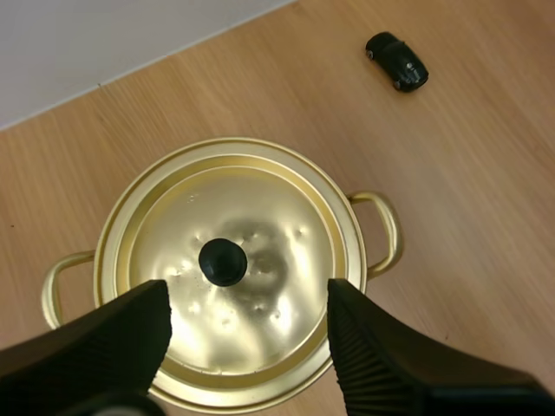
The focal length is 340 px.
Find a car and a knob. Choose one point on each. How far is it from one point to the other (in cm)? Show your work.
Car: at (398, 60), depth ≈ 30.7 cm
Knob: at (223, 261), depth ≈ 18.3 cm
Difference across the image ≈ 21.4 cm
Depth difference = 30.7 - 18.3 = 12.4 cm
Total distance = √(difference across the image² + depth difference²) = √(21.4² + 12.4²) = 24.7 cm
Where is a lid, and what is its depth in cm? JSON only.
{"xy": [277, 251], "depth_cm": 21.1}
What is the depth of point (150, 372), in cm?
10.4
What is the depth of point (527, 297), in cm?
27.7
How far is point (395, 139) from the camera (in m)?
0.309
